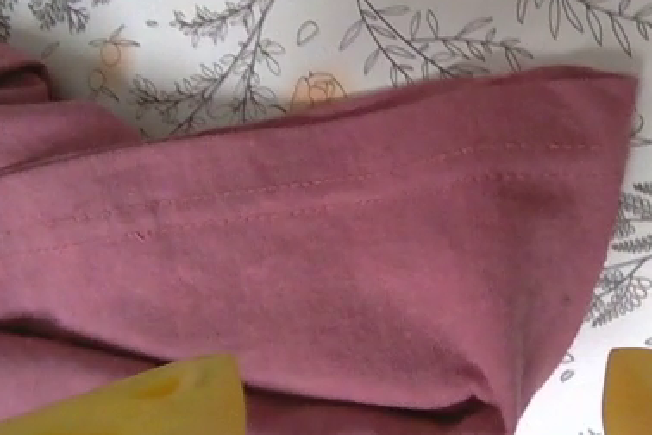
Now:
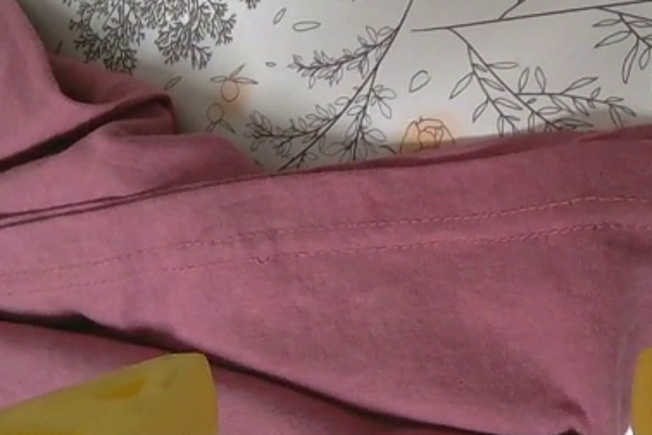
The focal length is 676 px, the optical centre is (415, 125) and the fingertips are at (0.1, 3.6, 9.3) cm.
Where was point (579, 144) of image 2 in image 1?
[473, 90]
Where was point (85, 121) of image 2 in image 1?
out of view
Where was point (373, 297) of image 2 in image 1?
[265, 268]
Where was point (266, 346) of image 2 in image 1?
[153, 327]
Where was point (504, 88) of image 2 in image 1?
[395, 36]
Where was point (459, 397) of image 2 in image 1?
[357, 370]
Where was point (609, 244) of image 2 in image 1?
[504, 195]
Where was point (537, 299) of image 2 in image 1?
[433, 259]
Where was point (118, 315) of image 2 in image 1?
out of view
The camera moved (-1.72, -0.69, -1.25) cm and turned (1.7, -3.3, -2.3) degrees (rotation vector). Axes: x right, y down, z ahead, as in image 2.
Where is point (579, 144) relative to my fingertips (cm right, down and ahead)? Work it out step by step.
Same point in image 1: (473, 90)
Lens distortion: small
Corrected for the turn = (473, 90) rotated by (-1.7, 3.3, 2.3) degrees = (513, 113)
Shift in x = 513 − 579 = -66 px
Pixels from centre = 513 − 415 = 98 px
Depth = (focal length × move right − pixels from centre × move ahead) ÷ shift = (676 × (-1.72) − 98 × (-1.25)) ÷ (-66) = (-1162.72 − (-122.5)) ÷ (-66) = -1040.22 ÷ (-66) = 15.8 cm
Right of the camera = (x − centre x) × depth ÷ focal length = (579 − 415) × 15.8 ÷ 676 = 3.8 cm
Down from the camera = (y − centre y) × depth ÷ focal length = (144 − 125) × 15.8 ÷ 676 = 0.4 cm
From the fingertips = (right, down, depth) − fingertips = (3.8, 0.4, 15.8) − (0.1, 3.6, 9.3) = (3.7, -3.2, 6.5) cm
Between the fingers? no
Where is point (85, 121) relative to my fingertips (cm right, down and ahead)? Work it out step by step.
Same point in image 1: out of view, so can't triangulate
Depth ≈ 20.0 cm
Right of the camera = (x − centre x) × depth ÷ focal length = (85 − 415) × 20.0 ÷ 676 = -9.8 cm
Down from the camera = (y − centre y) × depth ÷ focal length = (121 − 125) × 20.0 ÷ 676 = -0.1 cm
From the fingertips = (right, down, depth) − fingertips = (-9.8, -0.1, 20.0) − (0.1, 3.6, 9.3) = (-9.9, -3.7, 10.7) cm
Between the fingers? no
